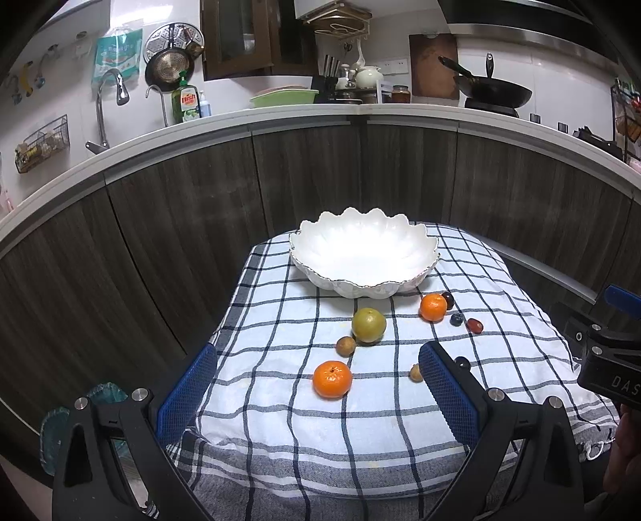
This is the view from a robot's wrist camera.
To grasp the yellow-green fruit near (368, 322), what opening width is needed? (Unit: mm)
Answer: 46mm
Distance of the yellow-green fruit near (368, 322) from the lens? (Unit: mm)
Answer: 312mm
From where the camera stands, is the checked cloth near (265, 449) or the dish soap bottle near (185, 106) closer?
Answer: The checked cloth
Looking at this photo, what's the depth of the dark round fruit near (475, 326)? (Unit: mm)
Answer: 311mm
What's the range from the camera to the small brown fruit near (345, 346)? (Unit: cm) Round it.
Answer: 31cm
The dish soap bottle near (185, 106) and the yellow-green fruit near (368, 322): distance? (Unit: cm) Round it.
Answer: 102cm
